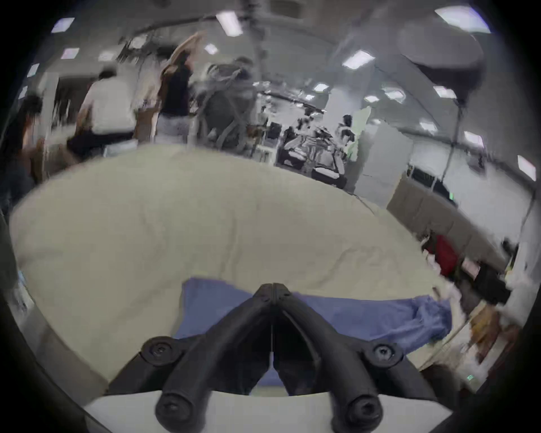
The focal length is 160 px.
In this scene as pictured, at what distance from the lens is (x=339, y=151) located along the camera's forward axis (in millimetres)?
2724

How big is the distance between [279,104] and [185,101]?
653.7 centimetres

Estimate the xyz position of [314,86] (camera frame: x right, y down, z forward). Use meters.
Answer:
(1.946, -5.844, 5.435)

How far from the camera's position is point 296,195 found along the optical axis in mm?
670

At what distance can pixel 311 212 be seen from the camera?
1.855 ft

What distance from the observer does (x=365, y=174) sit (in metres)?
2.836

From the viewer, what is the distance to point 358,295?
0.289 meters

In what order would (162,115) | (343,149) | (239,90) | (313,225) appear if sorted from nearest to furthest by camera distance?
(313,225) < (239,90) < (162,115) < (343,149)

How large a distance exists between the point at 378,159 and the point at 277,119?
537.4 centimetres

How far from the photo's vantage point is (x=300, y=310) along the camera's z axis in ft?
0.243

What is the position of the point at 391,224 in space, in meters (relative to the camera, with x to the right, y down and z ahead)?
(0.771, 0.049, 0.844)

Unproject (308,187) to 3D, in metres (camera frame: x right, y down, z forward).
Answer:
(0.199, -0.158, 0.837)

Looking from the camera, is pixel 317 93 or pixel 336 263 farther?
pixel 317 93

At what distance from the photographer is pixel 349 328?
8.22 inches

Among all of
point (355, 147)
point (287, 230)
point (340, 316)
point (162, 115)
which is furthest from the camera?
point (355, 147)

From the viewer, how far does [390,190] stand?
2.865 m

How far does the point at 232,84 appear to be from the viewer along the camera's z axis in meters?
0.782

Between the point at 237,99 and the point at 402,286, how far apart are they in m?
1.308

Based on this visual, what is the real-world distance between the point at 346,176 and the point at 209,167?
3.531 metres

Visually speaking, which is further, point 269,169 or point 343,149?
point 343,149

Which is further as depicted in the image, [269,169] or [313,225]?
[269,169]

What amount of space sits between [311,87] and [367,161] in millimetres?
5483

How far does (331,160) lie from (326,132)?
0.924 m
